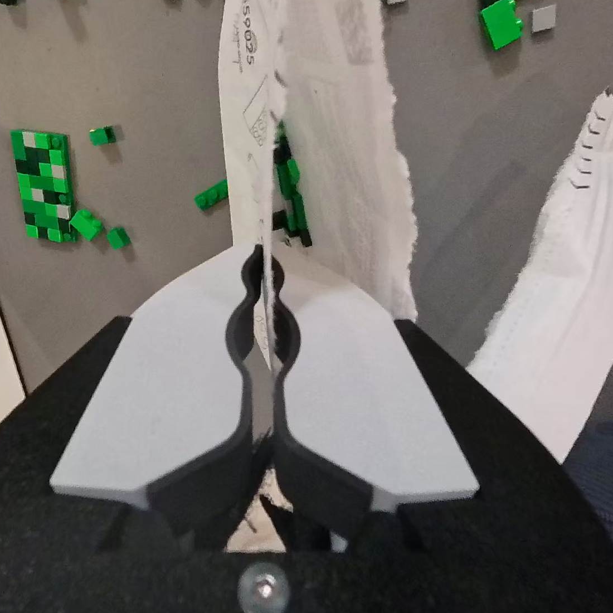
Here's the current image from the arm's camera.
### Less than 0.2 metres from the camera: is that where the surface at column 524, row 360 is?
Yep.

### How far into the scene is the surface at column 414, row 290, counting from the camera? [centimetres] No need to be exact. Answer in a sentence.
Measured from the camera, the surface at column 414, row 290 is 24 centimetres away.

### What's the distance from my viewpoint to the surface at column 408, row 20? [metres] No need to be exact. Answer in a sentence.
The estimated depth of the surface at column 408, row 20 from the camera is 0.19 metres.

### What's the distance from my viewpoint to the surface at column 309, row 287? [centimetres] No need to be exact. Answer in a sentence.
The camera sees the surface at column 309, row 287 at a depth of 11 centimetres.

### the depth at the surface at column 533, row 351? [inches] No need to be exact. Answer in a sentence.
The z-distance from the camera to the surface at column 533, row 351 is 6 inches.

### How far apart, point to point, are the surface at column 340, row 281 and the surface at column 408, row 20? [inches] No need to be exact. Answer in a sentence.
The estimated distance from the surface at column 408, row 20 to the surface at column 340, row 281 is 6 inches.

